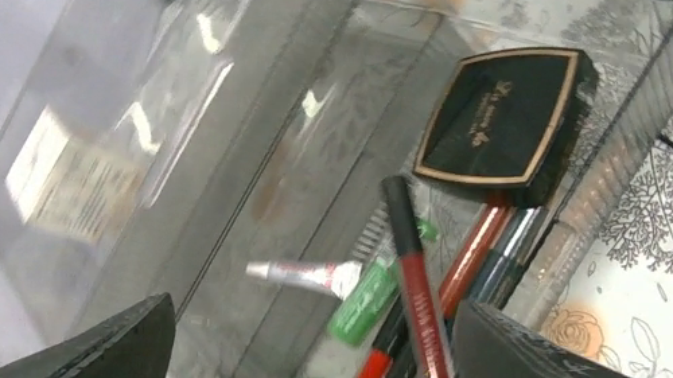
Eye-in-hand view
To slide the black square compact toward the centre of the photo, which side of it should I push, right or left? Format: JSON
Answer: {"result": "right"}
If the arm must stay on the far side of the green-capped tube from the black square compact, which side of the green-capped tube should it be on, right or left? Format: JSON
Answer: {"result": "left"}
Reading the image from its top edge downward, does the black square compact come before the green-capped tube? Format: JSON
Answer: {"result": "yes"}
